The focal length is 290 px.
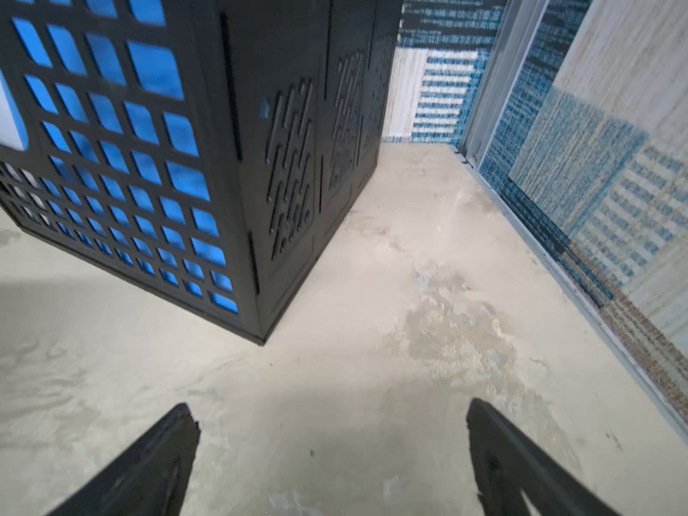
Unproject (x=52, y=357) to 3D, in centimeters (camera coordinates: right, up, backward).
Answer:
(-18.6, -5.9, -17.6)

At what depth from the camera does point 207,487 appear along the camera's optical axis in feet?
0.47

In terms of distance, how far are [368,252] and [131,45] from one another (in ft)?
0.68

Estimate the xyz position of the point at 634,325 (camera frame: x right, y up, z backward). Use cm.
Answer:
(24.5, -5.3, -25.6)

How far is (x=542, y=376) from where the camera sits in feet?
0.67

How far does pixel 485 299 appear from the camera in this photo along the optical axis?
0.25 m

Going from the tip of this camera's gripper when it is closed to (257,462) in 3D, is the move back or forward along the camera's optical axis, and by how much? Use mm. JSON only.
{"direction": "forward", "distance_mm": 56}

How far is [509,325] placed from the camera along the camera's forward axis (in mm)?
231

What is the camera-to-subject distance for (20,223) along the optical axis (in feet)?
0.78

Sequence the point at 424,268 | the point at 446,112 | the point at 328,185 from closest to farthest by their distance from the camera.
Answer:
the point at 328,185
the point at 424,268
the point at 446,112

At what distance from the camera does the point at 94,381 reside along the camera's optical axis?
0.17 meters

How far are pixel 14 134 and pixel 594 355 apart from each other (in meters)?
0.45

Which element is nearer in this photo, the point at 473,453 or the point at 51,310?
the point at 473,453

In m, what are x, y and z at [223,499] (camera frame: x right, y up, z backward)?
(-0.059, -0.110, -0.140)

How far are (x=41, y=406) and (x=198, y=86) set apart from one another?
0.19m

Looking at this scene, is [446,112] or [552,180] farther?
[446,112]

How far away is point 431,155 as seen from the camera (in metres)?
0.42

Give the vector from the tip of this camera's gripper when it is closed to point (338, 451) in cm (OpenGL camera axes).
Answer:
(0.0, -4.9, -6.4)

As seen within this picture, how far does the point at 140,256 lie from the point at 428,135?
42.7 centimetres

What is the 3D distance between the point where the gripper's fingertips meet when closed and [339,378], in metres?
0.09

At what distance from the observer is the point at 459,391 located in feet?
0.62

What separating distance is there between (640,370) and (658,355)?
31 mm

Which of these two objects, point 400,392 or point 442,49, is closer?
point 400,392

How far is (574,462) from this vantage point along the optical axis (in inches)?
6.70

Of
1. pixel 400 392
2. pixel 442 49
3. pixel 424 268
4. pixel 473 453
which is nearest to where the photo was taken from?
pixel 473 453

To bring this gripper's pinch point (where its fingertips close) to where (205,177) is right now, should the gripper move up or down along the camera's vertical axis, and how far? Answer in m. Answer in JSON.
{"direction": "up", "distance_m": 0.082}

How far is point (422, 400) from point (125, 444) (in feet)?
0.55
